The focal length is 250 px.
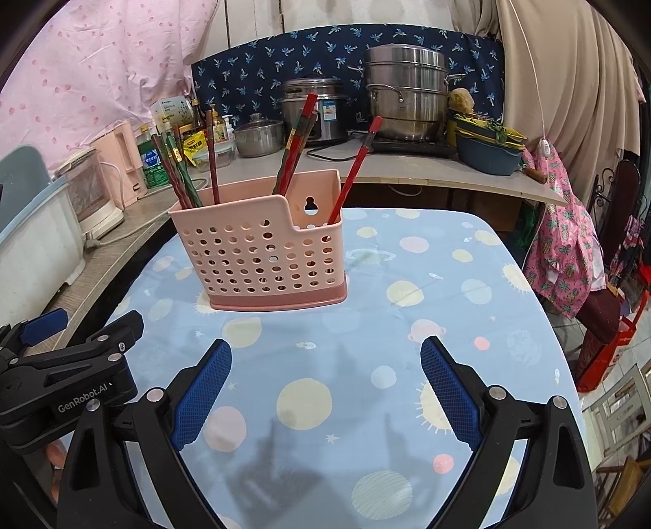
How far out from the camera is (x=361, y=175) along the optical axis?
1.847ft

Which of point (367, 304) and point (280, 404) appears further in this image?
point (367, 304)

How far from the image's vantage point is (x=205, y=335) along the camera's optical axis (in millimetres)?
281

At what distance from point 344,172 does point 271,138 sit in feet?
1.230

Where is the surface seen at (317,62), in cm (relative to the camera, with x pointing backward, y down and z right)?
(-78.9, -89.3, -4.2)

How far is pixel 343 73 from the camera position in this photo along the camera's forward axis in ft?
2.687

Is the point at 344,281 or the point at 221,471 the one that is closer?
the point at 221,471

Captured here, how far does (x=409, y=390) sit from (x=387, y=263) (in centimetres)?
19.3

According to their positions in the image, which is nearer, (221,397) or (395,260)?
(221,397)

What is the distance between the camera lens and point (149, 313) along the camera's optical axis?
31.5cm

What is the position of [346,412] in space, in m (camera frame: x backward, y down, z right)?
(-0.204, 0.125, 0.017)

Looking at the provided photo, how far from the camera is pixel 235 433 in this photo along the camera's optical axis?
0.625 ft

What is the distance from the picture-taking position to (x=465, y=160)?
2.103 ft

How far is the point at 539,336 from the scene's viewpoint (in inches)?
8.86

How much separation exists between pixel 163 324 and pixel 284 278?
19.5cm

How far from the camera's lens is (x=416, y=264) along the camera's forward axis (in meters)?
0.348

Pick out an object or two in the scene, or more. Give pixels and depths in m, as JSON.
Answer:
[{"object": "blue basin", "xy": [487, 154], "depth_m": 0.548}, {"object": "pink perforated utensil holder", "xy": [261, 260], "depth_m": 0.263}]

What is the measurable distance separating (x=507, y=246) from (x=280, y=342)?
2.883 ft
